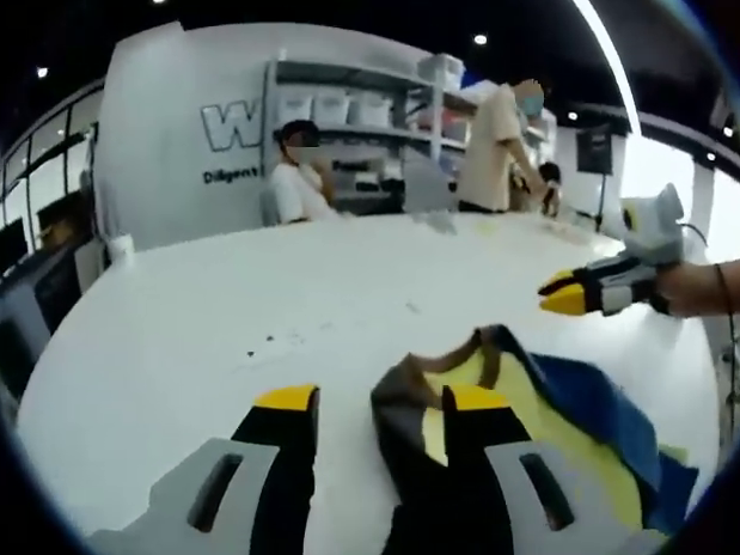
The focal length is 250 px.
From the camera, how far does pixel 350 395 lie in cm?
22.8

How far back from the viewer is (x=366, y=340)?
1.011 ft

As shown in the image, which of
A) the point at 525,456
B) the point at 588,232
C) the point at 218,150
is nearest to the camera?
the point at 525,456

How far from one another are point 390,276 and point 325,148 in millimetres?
2307

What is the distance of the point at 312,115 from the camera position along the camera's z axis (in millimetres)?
1666

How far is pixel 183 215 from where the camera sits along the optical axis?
6.147ft

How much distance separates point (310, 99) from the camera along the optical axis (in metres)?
1.572

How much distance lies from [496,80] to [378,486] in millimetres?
4773

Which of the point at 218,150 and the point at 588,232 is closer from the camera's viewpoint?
the point at 588,232

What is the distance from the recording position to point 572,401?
180 mm

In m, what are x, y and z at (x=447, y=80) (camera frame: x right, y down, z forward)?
(0.776, -2.006, 1.929)

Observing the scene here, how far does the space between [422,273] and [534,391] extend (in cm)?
32.5

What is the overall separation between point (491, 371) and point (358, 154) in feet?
8.755

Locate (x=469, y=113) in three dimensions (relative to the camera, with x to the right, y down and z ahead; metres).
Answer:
(1.217, -2.042, 2.499)

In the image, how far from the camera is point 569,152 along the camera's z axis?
3.347m

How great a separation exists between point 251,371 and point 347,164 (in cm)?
258.4

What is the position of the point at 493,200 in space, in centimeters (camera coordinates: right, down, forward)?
(65.9, -41.4, 120.7)

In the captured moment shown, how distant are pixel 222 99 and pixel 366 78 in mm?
1365

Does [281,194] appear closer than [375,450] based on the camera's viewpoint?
No

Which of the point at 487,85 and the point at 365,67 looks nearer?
the point at 365,67

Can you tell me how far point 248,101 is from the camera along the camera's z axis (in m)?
1.752

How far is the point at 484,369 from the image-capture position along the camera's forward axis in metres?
0.247

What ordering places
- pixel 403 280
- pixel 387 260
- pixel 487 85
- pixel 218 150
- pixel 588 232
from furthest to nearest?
pixel 487 85 > pixel 218 150 > pixel 588 232 > pixel 387 260 > pixel 403 280
